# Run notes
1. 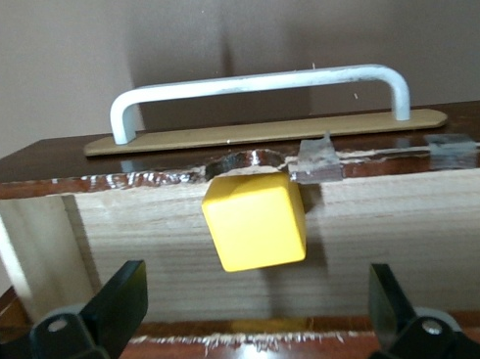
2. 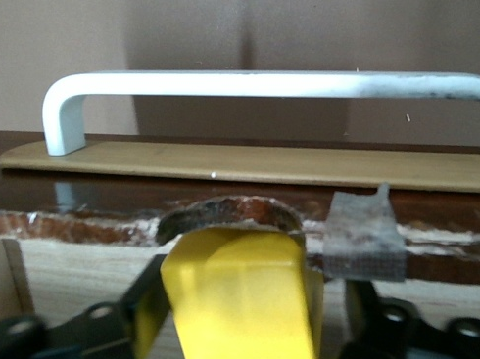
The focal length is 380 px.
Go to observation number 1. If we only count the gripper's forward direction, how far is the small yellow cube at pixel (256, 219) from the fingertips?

Roughly 0.046 metres

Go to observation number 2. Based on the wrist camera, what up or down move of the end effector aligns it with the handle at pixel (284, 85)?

Up by 0.080 metres

